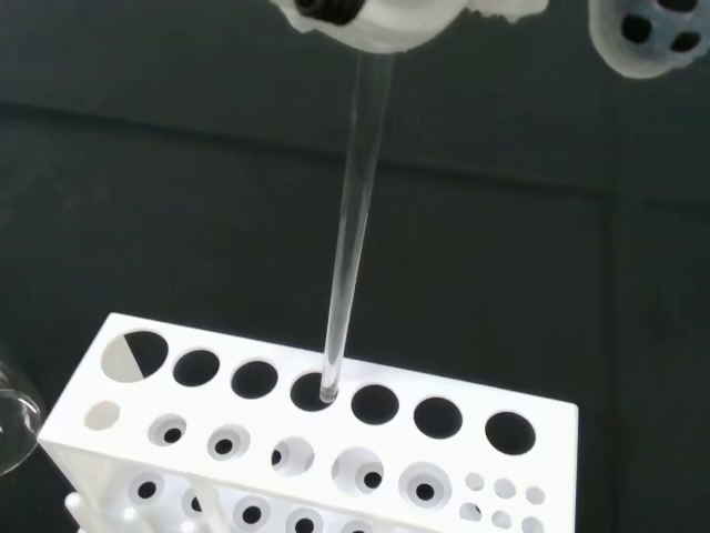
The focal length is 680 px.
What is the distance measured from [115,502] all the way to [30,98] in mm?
408

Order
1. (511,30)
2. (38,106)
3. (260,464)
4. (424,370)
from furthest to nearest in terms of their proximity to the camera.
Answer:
(511,30) → (38,106) → (424,370) → (260,464)

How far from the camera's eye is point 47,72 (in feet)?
2.09

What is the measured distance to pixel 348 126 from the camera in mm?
581

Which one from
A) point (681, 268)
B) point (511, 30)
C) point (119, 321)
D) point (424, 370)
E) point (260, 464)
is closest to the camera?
point (260, 464)

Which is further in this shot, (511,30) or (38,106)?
(511,30)

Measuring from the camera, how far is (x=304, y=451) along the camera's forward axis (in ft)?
1.23

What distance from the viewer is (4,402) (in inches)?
15.16

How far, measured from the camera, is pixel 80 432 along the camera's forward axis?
0.30 m

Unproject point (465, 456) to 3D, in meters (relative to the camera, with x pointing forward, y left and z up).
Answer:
(0.292, -0.046, -0.081)

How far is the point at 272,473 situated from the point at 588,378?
0.22 metres

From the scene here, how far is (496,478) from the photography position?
286 mm

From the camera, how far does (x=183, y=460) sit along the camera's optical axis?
293mm

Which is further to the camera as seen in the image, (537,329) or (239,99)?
(239,99)

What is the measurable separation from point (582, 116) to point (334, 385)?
15.07 inches

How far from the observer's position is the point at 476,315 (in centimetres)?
44.6

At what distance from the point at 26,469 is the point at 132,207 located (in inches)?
8.27

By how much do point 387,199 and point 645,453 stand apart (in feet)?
0.82

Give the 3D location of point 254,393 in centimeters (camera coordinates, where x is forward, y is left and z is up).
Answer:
(40.6, 6.2, -7.5)

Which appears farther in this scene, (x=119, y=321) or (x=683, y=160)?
(x=683, y=160)

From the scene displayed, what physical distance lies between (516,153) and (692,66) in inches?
8.52

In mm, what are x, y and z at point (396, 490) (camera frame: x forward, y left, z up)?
(283, -16, -93)

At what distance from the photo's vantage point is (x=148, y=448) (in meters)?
0.30
